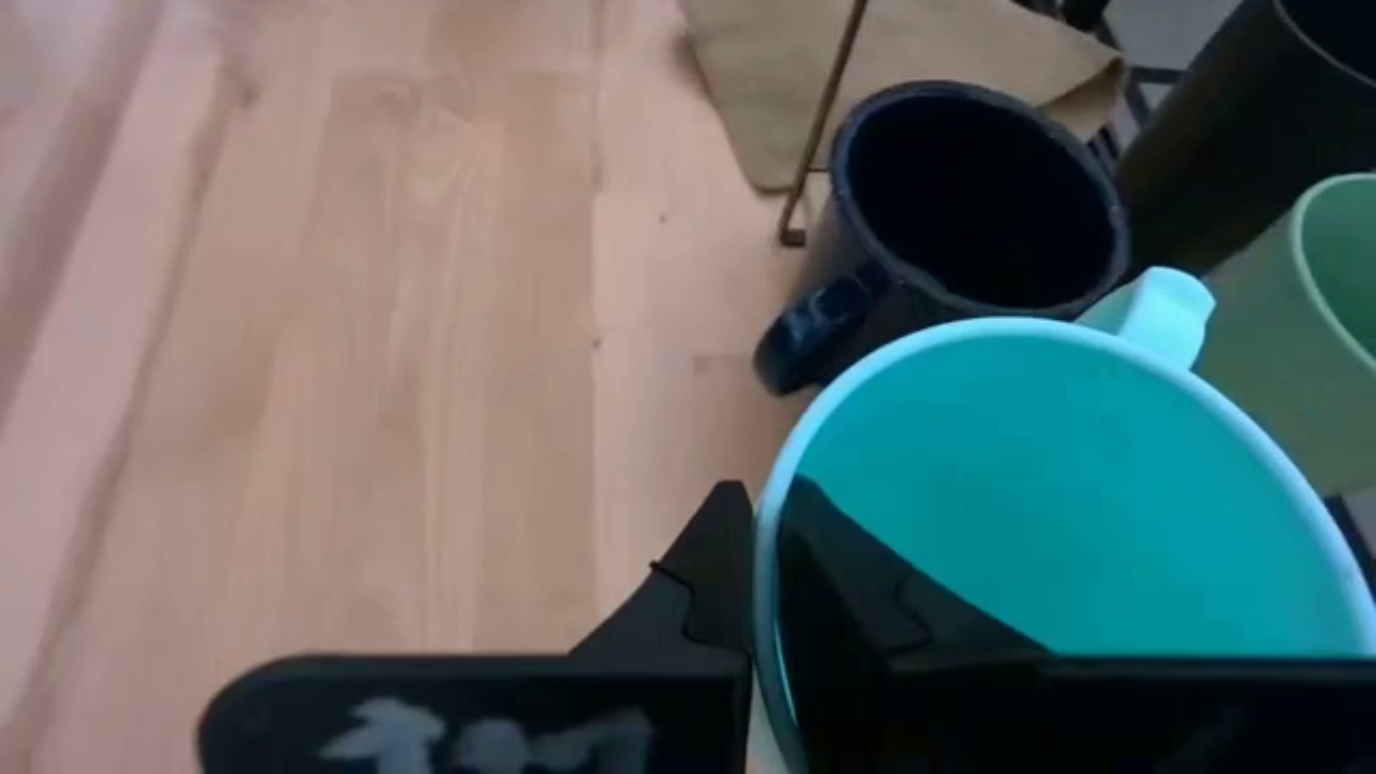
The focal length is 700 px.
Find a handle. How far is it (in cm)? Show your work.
Position in the image: (824, 319)
Edge pixels: (796, 305), (841, 340)
Size in the image = √((841 − 796)² + (340 − 305)²) = 57 px
Actual size ≈ 1.8 cm
Distance from the camera = focal length × actual size ÷ size in the image = 700 × 1.8 ÷ 57 = 22.1 cm
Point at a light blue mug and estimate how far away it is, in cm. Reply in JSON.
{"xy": [1024, 448], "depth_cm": 12.4}
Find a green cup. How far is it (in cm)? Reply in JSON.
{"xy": [1286, 362], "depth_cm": 18.4}
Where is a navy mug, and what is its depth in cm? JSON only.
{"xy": [972, 228], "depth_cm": 28.2}
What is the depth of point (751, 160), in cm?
39.4
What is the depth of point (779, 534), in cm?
8.9
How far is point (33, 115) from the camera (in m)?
0.34
